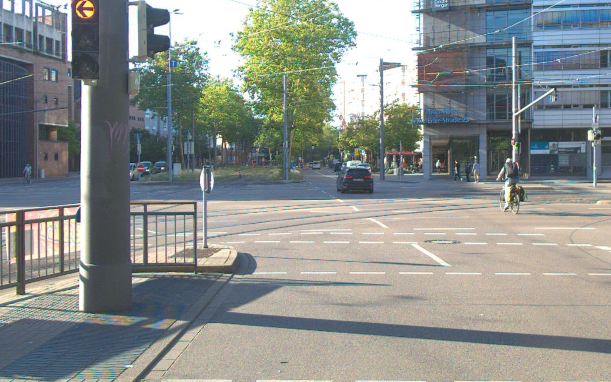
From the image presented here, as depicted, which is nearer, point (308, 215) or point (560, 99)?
point (308, 215)

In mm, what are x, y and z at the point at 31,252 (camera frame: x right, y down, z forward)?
(-3348, 712, 8916)

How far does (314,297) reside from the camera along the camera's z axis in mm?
8276

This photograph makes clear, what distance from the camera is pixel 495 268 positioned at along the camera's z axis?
10.4 m

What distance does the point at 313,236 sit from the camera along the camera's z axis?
15065 mm

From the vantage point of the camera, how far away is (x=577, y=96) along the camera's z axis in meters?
58.2

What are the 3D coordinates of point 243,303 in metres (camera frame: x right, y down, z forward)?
(-0.69, 1.21, 8.03)

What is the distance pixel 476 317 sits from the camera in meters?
7.17

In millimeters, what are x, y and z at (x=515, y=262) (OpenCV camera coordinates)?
(3395, 1106, 11175)

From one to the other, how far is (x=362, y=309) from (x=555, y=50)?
56.4m

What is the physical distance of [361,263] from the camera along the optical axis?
1096cm

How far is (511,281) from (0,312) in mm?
6141

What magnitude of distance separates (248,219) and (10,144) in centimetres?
6295

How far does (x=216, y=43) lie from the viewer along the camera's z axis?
23.5 meters

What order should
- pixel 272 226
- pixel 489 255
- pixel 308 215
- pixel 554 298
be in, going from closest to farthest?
pixel 554 298
pixel 489 255
pixel 272 226
pixel 308 215

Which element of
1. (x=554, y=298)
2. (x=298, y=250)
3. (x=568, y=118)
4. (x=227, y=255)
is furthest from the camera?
(x=568, y=118)

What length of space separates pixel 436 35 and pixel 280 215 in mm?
45905

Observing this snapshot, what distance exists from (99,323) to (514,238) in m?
9.86

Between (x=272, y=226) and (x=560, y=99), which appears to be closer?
(x=272, y=226)

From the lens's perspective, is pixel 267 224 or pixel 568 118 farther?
pixel 568 118

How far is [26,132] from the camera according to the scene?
80.7 meters

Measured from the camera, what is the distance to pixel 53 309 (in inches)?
300

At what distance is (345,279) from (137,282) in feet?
8.94
